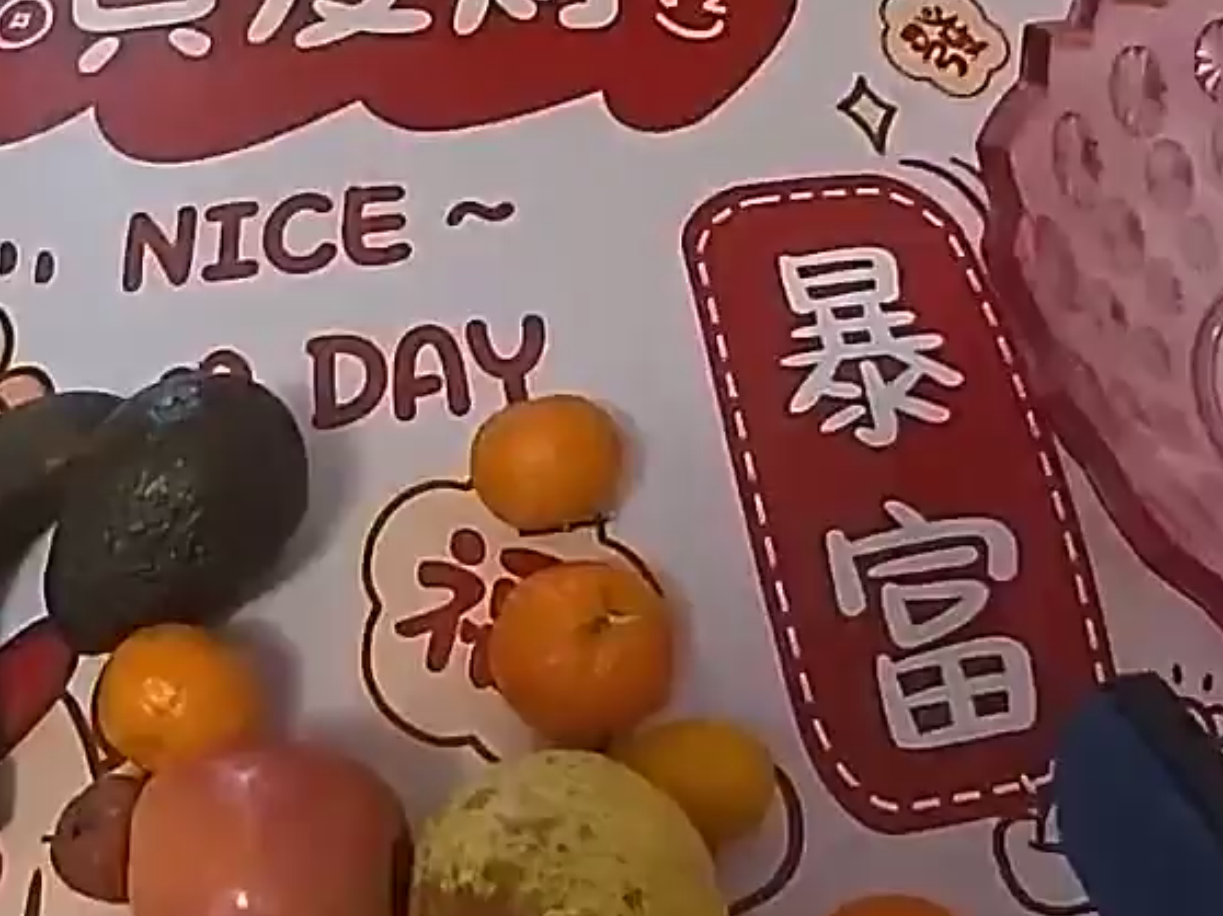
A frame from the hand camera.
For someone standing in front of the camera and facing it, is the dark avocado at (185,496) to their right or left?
right

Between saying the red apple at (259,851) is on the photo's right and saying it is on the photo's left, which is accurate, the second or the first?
the second

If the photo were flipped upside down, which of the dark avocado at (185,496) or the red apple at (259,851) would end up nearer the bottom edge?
the dark avocado

